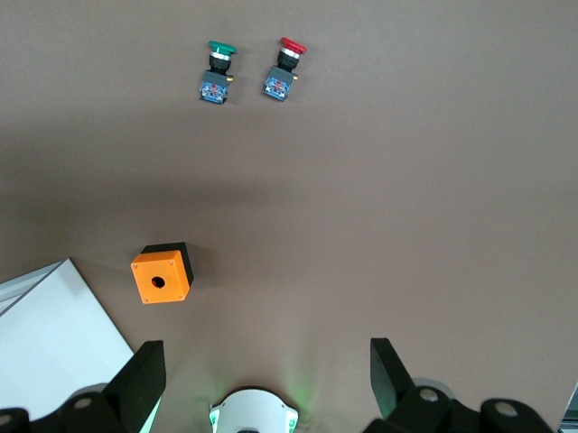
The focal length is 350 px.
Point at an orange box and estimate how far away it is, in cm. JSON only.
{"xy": [159, 271], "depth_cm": 55.7}
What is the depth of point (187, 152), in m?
0.547
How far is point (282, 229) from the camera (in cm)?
59.8
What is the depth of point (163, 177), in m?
0.563
